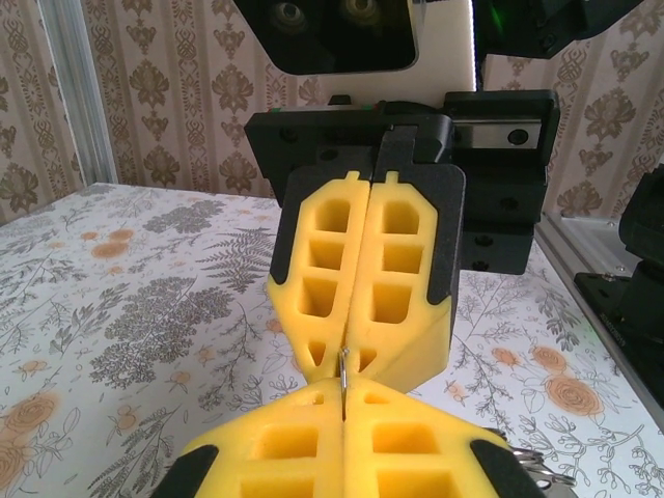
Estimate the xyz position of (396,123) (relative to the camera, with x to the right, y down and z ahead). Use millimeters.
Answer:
(19, -39, 124)

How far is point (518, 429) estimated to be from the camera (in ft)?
0.92

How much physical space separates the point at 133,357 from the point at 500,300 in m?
0.35

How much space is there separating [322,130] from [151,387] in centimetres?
25.7

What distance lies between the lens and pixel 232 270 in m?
0.45

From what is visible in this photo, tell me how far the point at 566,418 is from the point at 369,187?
274 mm

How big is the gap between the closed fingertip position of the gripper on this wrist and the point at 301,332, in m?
0.02

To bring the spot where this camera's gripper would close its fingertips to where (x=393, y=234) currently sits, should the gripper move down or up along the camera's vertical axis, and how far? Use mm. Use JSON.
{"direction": "up", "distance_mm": 38}

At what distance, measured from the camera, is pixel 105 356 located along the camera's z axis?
1.071 feet

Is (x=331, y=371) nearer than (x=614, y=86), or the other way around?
(x=331, y=371)

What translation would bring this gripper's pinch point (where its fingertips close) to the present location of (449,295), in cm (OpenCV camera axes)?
(2.6, -2.3, 0.6)

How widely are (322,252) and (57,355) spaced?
0.32m

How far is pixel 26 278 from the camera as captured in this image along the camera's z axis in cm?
41.9

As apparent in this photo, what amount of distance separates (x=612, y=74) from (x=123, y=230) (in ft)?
2.29

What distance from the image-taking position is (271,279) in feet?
0.37

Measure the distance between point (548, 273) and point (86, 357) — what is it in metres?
0.48

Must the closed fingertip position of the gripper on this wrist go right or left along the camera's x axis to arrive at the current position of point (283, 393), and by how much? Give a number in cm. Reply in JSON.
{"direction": "left", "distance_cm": 4.0}

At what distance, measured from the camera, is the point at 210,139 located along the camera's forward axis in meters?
0.68

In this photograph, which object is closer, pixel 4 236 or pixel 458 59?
pixel 458 59

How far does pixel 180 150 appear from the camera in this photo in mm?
703

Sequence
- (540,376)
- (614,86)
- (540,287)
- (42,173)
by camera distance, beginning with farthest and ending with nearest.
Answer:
(42,173)
(614,86)
(540,287)
(540,376)

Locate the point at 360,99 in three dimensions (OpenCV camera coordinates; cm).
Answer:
(0.9, -5.4, 14.4)

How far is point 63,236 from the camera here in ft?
1.67

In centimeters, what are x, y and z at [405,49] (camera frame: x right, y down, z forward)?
(1.9, -5.4, 10.8)

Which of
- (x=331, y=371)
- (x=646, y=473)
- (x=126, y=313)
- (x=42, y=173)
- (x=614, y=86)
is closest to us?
(x=331, y=371)

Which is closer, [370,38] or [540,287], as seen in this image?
[370,38]

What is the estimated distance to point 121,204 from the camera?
23.92 inches
